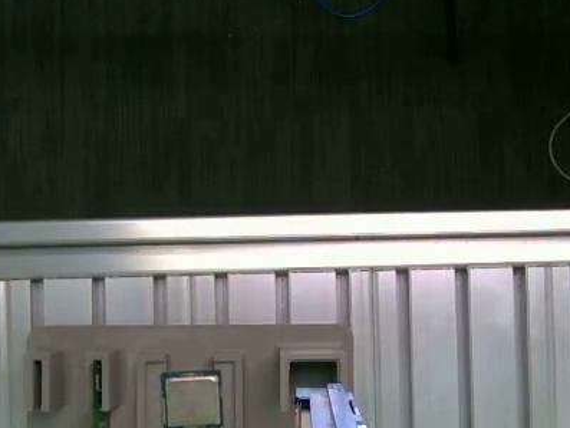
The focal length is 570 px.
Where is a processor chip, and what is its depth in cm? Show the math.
Location: (191, 399)
Edges: (162, 403), (220, 400)
Size in pixels = √((220 − 162)² + (403 − 400)²) = 58 px
Actual size ≈ 3.5 cm
Distance = focal length × actual size / size in pixels = 570 × 3.5 / 58 = 34.4 cm
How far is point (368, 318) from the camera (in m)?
0.376
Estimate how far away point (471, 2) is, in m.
1.215
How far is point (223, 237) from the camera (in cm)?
37.1
